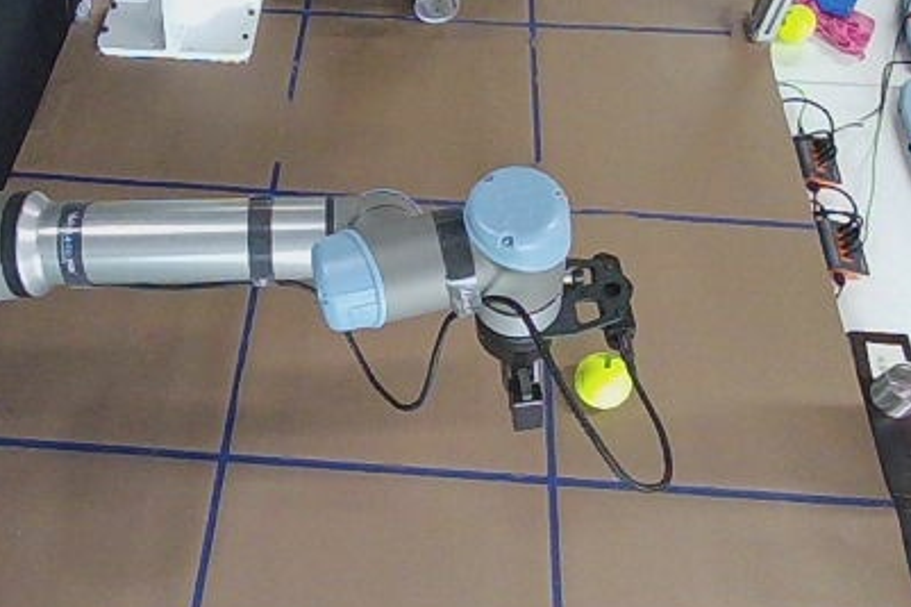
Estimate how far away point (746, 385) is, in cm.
107.6
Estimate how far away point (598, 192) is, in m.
1.255
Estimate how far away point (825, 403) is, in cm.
106.0
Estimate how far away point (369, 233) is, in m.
0.626
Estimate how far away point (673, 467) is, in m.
1.021
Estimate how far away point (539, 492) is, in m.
0.998
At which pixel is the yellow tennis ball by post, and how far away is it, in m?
(798, 21), 1.546 m
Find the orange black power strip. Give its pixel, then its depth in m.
(841, 235), 1.287 m
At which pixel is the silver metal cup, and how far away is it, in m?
(898, 389), 1.078 m
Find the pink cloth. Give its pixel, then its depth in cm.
(853, 32), 157.1 cm
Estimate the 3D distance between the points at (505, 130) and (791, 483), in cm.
63.0
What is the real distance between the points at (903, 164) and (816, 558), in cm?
76.7
